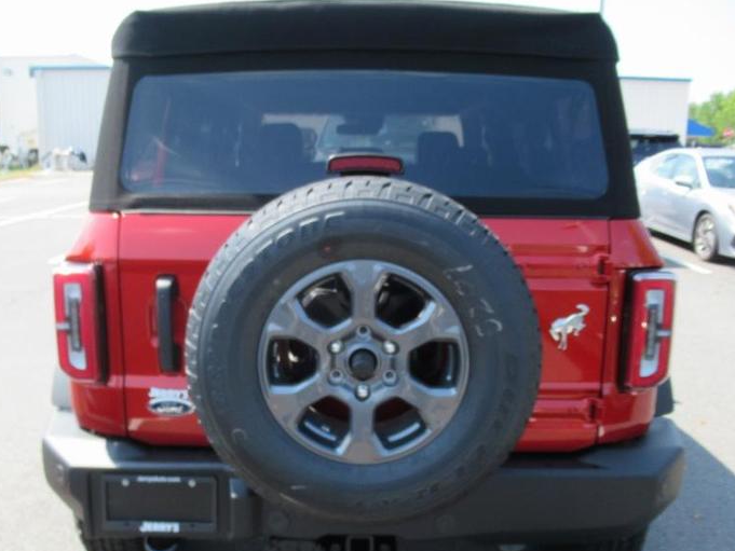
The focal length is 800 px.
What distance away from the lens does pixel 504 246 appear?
2.28 m

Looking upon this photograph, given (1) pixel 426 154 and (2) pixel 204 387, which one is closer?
(2) pixel 204 387

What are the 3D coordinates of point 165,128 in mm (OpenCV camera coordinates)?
(-667, -485, 2650)

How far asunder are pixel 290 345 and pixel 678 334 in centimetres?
579

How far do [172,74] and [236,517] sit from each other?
1.43m

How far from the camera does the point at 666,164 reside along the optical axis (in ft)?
42.7

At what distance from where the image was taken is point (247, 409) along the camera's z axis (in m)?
2.16

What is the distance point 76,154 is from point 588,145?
47054 mm

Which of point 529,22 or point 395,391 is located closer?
point 395,391

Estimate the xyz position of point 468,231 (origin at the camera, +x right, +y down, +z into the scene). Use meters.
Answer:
(0.27, -0.12, 2.15)

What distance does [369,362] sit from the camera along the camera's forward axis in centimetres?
216

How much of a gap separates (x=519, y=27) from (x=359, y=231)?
98 centimetres

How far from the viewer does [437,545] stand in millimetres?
2488

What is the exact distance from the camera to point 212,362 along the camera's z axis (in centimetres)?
214

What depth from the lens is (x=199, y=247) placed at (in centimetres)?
245

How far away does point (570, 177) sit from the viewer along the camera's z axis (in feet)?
8.68

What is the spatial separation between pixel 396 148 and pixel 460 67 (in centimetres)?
34

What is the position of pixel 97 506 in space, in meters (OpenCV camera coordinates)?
(-0.83, 0.71, 2.46)

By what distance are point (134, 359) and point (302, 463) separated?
28.0 inches

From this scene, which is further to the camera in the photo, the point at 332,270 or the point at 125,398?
the point at 125,398

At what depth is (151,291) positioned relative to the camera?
8.12ft
